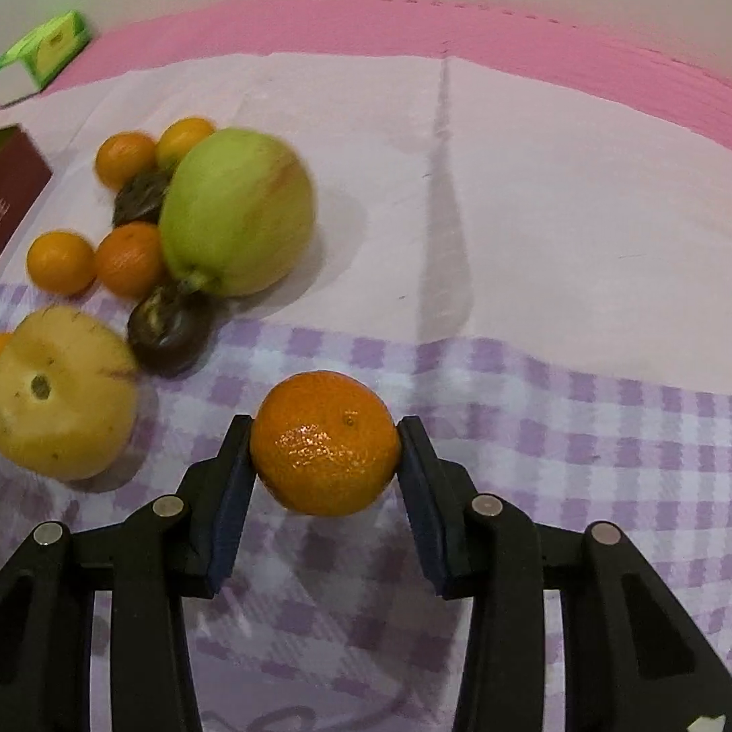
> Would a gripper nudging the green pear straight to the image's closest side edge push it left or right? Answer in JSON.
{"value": "left"}
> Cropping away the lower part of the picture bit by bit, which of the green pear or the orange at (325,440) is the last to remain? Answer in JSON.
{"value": "the green pear"}
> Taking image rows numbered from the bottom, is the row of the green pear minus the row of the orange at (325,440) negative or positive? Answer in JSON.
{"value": "positive"}
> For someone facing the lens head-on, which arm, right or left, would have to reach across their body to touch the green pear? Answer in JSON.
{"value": "left"}
